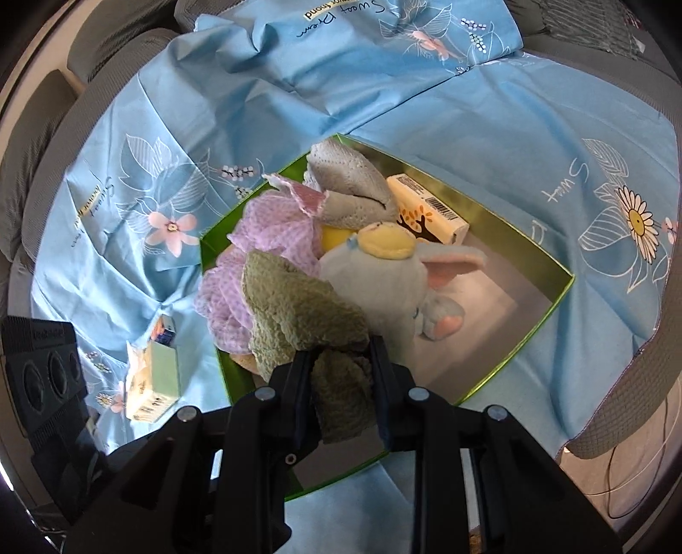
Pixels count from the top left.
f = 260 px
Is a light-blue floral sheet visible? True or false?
true
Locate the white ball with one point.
not in the image
